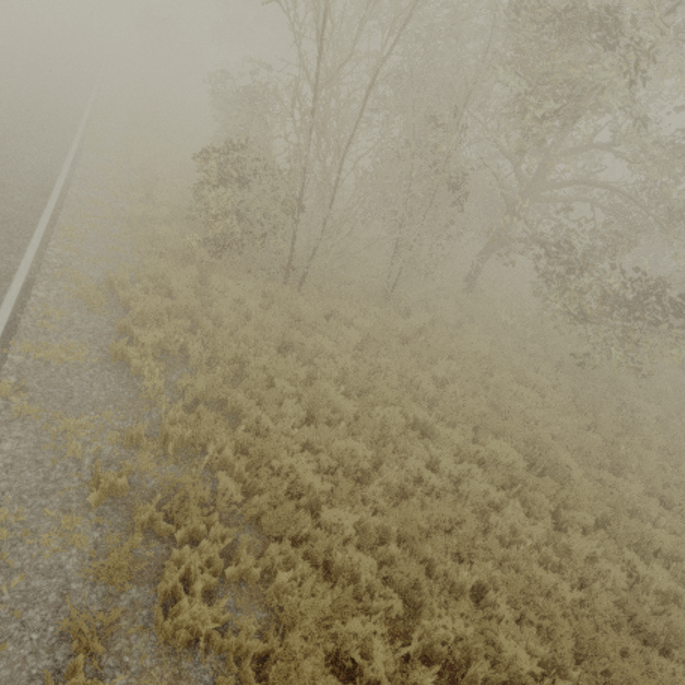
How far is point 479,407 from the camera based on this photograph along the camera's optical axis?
10.3m

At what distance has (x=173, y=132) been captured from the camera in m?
22.9

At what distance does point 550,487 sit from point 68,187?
14.4m

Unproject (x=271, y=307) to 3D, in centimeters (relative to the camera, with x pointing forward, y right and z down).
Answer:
(1121, -171, -88)

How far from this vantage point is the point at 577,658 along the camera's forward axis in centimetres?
695

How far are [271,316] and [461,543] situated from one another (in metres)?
5.63

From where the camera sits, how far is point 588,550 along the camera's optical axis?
8094 mm

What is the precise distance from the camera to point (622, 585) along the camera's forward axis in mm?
8136

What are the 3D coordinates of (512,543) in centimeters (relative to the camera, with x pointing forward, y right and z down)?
(846, 275, 321)

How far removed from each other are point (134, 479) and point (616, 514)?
8.52 meters

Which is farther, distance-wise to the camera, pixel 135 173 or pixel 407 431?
pixel 135 173

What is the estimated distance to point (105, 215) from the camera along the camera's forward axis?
12790 mm

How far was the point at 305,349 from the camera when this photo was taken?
1025 cm

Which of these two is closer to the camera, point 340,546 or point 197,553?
point 197,553

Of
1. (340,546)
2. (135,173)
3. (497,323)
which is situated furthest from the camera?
(135,173)

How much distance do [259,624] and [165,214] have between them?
11.0 meters

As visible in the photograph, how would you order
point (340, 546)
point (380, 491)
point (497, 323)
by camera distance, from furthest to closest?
point (497, 323) > point (380, 491) > point (340, 546)

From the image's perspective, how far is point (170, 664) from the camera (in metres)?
5.03

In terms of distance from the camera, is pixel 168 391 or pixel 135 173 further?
pixel 135 173

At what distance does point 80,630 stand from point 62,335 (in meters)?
5.00

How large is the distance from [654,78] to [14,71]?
94.2 feet

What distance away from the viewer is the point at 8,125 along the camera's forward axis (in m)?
15.3
